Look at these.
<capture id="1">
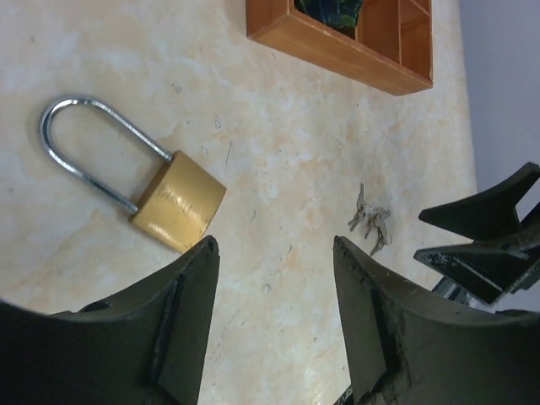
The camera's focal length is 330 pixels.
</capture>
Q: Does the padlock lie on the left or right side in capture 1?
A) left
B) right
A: A)
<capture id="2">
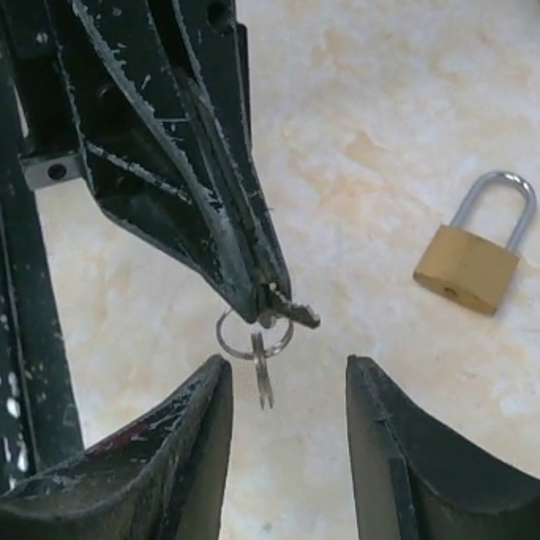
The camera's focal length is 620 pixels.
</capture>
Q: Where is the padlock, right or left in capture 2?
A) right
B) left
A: A)
